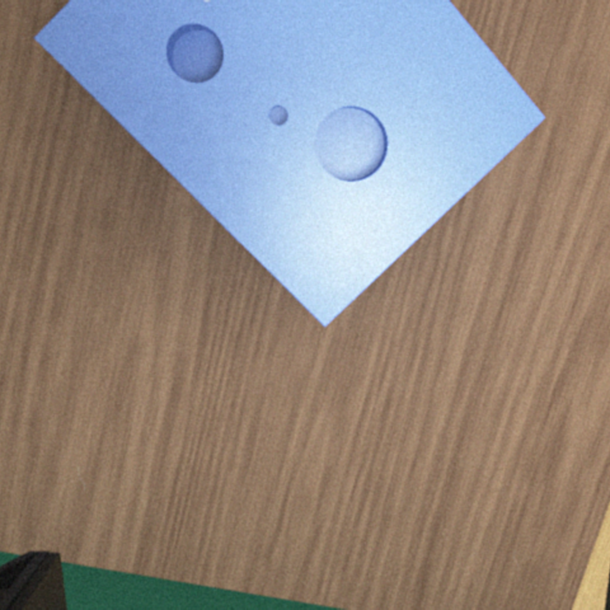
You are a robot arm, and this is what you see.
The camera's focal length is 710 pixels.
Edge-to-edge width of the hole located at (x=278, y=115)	1 cm
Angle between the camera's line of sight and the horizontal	77 degrees
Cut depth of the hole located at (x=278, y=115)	1 cm
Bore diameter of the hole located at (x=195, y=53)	3 cm
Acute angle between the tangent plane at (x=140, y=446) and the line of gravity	90 degrees
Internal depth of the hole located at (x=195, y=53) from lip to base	2 cm
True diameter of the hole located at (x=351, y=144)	4 cm
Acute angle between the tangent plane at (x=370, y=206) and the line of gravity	90 degrees
